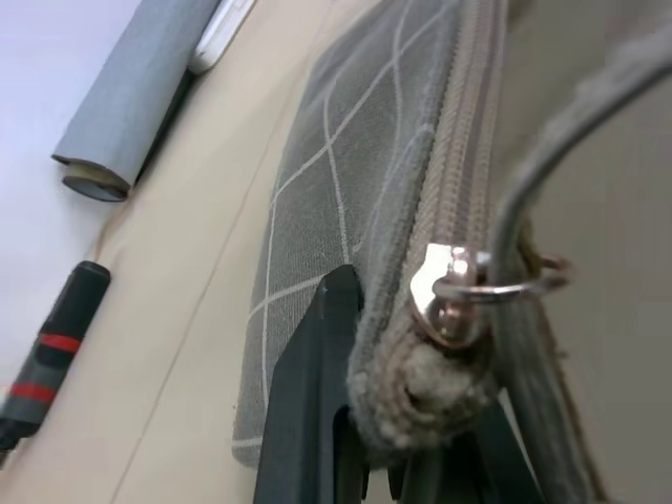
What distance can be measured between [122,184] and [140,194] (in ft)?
0.120

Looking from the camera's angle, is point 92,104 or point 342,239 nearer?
point 342,239

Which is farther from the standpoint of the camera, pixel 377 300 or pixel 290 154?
pixel 290 154

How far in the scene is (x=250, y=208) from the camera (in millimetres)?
283

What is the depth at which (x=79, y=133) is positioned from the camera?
1.649 feet

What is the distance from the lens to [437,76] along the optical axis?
0.265 feet

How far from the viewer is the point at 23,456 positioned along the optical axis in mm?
387

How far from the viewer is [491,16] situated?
0.088m

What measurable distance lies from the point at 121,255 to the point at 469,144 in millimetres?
478

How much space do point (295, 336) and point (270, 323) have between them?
0.163 feet

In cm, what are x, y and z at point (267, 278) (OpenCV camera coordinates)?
(-2.1, 0.8, 13.2)

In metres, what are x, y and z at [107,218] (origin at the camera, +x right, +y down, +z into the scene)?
(-0.331, -0.052, 0.603)

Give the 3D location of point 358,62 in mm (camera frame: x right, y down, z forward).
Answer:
(8, -67, 144)

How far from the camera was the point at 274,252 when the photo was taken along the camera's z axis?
135mm

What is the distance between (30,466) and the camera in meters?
0.358

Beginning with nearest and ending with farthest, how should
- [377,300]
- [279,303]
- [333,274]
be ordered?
[377,300] < [333,274] < [279,303]

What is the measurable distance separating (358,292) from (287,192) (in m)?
0.075

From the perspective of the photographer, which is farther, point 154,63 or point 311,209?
point 154,63

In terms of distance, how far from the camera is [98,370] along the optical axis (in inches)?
13.83

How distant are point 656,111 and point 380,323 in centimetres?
10.4

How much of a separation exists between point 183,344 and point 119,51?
0.444 metres

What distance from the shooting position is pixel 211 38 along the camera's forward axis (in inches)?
21.18

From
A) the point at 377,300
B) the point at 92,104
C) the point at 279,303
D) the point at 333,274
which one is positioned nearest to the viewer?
the point at 377,300
